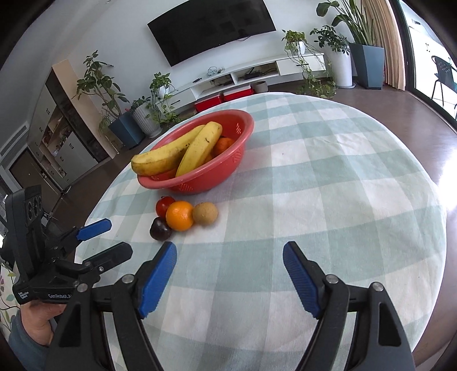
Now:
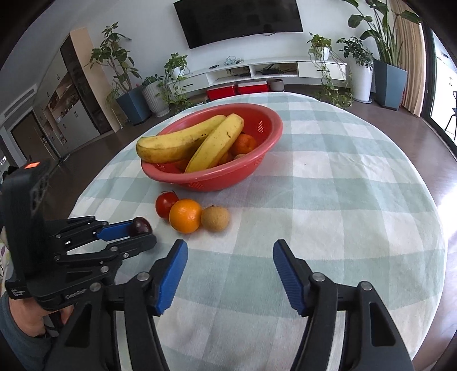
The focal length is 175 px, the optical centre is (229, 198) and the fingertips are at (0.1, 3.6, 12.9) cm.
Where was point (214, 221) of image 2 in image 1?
[203, 215]
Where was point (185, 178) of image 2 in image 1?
[173, 181]
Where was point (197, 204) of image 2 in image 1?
[188, 203]
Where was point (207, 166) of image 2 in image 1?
[191, 170]
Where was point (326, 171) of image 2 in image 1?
[303, 156]
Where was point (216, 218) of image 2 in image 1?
[204, 212]
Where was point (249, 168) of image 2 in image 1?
[229, 165]
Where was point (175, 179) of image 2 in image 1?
[165, 184]
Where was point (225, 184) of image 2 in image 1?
[211, 183]
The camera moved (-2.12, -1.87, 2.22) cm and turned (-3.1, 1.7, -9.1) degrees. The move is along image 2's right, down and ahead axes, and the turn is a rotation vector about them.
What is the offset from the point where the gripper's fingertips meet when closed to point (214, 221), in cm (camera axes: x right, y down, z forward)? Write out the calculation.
Match in image 1: (203, 215)
Lens distortion: small
Corrected for the turn = (203, 215) rotated by (3.1, -1.7, 9.1) degrees = (196, 201)
Parallax in y = 201 - 221 = -20 px
Pixels from centre = 201 - 198 = 3 px
Depth = (focal length * move down - pixels from centre * move ahead) / parallax = (175 * (-1.87) - 3 * 2.22) / (-20) = (-327.25 - 6.66) / (-20) = -333.91 / (-20) = 16.7 cm
Right of the camera = (x - centre x) * depth / focal length = (214 - 229) * 16.7 / 175 = -1.4 cm
Down from the camera = (y - centre y) * depth / focal length = (221 - 198) * 16.7 / 175 = 2.2 cm
From the fingertips = (right, down, depth) - fingertips = (-1.4, 2.2, 16.7) - (0.1, 3.6, 12.9) = (-1.5, -1.4, 3.8) cm
Is that point where the fingertips would close? no
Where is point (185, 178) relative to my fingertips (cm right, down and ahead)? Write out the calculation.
Match in image 1: (173, 181)
Lens distortion: small
Corrected for the turn = (173, 181) rotated by (3.1, -1.7, 9.1) degrees = (171, 162)
Parallax in y = 162 - 178 = -16 px
Pixels from centre = 162 - 198 = -36 px
Depth = (focal length * move down - pixels from centre * move ahead) / parallax = (175 * (-1.87) - (-36) * 2.22) / (-16) = (-327.25 - (-79.92)) / (-16) = -247.33 / (-16) = 15.5 cm
Right of the camera = (x - centre x) * depth / focal length = (185 - 229) * 15.5 / 175 = -3.9 cm
Down from the camera = (y - centre y) * depth / focal length = (178 - 198) * 15.5 / 175 = -1.8 cm
From the fingertips = (right, down, depth) - fingertips = (-3.9, -1.8, 15.5) - (0.1, 3.6, 12.9) = (-4.0, -5.4, 2.6) cm
Is that point where the fingertips would close? no
